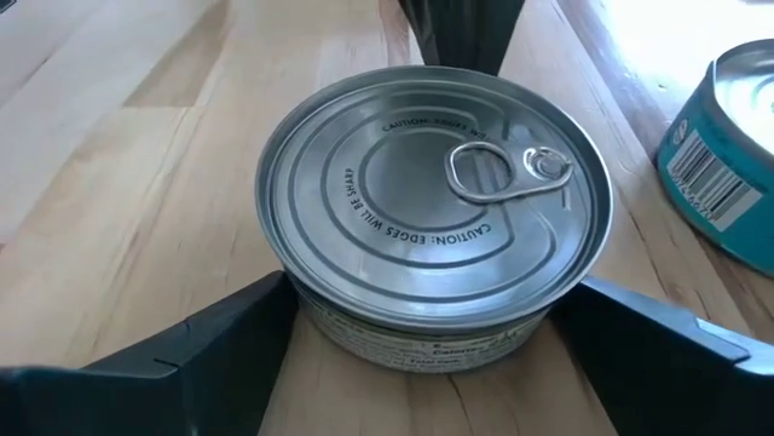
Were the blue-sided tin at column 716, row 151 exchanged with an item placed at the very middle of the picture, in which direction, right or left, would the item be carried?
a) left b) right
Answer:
b
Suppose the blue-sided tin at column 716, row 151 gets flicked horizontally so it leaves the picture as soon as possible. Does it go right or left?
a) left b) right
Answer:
b
